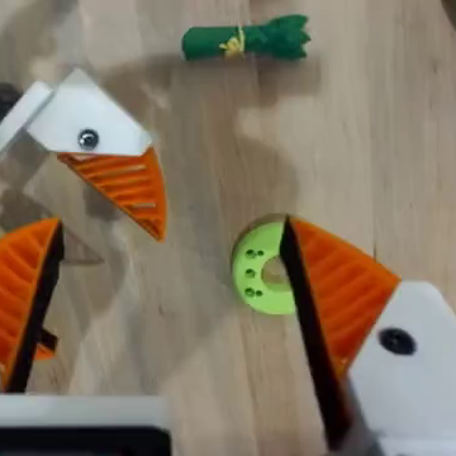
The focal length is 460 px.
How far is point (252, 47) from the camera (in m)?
0.37
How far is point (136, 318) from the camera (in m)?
0.47
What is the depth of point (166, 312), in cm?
46.4
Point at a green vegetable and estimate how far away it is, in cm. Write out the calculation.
Position in the image: (247, 38)
Endpoints: (183, 37), (309, 37)
Span in the image = 309 - 183 = 126 px
True span ≈ 9.7 cm
Distance = focal length * true span / span in the image = 460 * 9.7 / 126 = 35.4 cm
